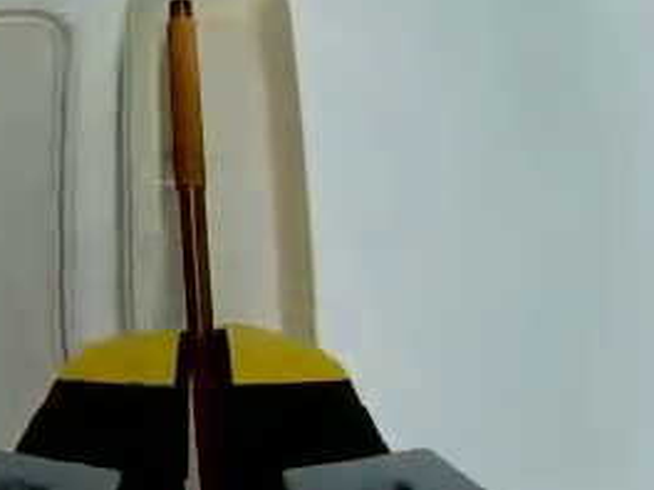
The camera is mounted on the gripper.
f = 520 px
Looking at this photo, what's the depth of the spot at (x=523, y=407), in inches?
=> 8.0
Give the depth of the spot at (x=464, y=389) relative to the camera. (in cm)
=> 19.3
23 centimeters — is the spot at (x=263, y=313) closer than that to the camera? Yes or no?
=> Yes.
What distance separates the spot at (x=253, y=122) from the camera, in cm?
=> 16.3
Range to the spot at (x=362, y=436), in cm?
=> 8.9
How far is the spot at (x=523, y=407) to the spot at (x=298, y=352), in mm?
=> 139
